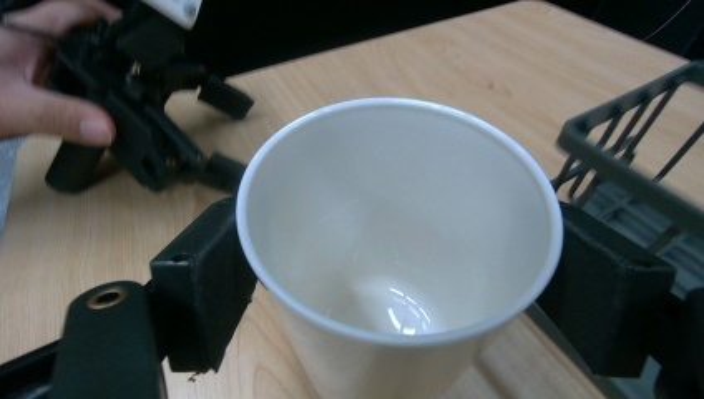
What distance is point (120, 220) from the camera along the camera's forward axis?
24.2 centimetres

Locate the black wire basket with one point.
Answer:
(640,158)

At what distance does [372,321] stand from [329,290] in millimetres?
21

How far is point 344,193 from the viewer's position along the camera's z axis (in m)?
0.120

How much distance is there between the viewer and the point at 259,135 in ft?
1.008

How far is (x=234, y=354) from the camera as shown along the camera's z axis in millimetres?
181

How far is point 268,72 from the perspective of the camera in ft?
1.230

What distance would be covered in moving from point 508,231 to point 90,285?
9.01 inches

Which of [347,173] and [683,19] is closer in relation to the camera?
[347,173]

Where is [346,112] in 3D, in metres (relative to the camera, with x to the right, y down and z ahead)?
(-0.001, -0.023, 0.098)

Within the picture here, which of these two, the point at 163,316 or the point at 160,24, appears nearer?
the point at 163,316

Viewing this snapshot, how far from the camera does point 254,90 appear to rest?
0.353 metres

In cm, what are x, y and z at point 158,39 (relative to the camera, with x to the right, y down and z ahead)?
(-10.5, -8.7, 19.6)

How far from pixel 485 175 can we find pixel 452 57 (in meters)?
0.326

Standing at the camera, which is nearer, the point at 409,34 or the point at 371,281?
the point at 371,281

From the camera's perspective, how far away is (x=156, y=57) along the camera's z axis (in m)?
0.207

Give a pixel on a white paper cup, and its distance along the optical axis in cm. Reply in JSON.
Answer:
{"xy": [399, 250], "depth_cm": 14.3}

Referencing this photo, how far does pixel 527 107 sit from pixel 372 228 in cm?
25.0

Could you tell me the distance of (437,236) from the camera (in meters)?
0.127
